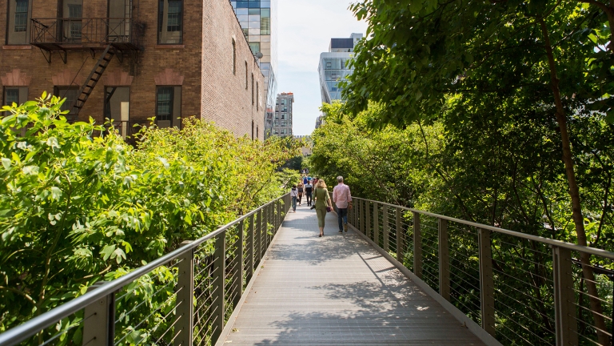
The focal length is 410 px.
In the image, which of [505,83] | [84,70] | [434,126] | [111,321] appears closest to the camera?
[111,321]

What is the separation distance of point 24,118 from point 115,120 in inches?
499

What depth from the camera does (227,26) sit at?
63.7 ft

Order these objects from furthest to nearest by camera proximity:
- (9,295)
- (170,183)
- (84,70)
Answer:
(84,70), (170,183), (9,295)

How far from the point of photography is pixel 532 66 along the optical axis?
539 cm

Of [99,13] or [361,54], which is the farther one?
[99,13]

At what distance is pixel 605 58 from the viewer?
3.63m

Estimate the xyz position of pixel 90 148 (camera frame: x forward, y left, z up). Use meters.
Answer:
(4.08, 2.14, 0.24)

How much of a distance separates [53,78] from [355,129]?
11573 mm

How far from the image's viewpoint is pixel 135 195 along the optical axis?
172 inches

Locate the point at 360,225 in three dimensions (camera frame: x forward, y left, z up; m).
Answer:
(13.06, -1.71, -1.66)

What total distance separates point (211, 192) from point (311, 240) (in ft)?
24.7

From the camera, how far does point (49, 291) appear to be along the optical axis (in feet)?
12.4

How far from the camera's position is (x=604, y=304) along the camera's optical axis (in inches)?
218

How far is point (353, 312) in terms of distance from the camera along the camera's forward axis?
5.40 metres

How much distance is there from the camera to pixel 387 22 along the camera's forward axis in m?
4.68

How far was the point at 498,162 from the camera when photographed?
5.80m

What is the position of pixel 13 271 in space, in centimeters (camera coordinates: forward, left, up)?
(383, 272, -91)

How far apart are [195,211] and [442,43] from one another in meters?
3.30

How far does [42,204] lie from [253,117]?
25517mm

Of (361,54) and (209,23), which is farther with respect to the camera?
(209,23)

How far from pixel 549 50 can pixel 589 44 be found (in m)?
0.67

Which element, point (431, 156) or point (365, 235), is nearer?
point (431, 156)
